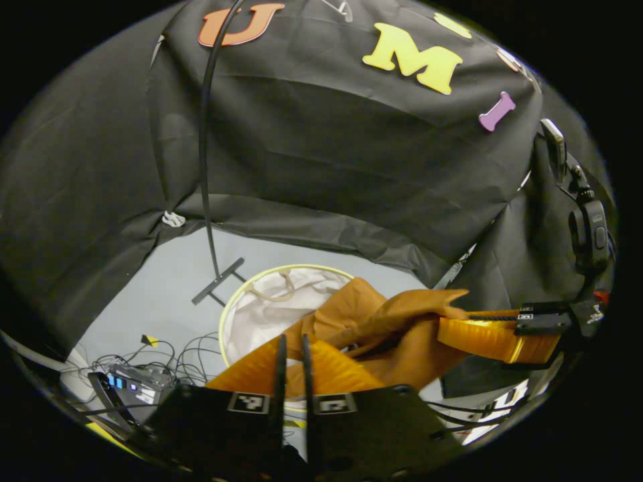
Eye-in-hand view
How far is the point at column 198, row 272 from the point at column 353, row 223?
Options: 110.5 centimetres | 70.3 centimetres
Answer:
70.3 centimetres
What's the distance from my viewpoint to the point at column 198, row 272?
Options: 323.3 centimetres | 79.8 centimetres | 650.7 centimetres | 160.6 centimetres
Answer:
79.8 centimetres
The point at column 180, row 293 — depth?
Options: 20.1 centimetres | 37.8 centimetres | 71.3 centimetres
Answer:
71.3 centimetres
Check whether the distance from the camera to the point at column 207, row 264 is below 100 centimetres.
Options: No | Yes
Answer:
Yes
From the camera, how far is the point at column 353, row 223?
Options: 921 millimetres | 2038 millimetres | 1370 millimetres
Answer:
921 millimetres
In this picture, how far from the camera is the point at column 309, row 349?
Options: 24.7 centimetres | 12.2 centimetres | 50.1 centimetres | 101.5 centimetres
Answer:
12.2 centimetres
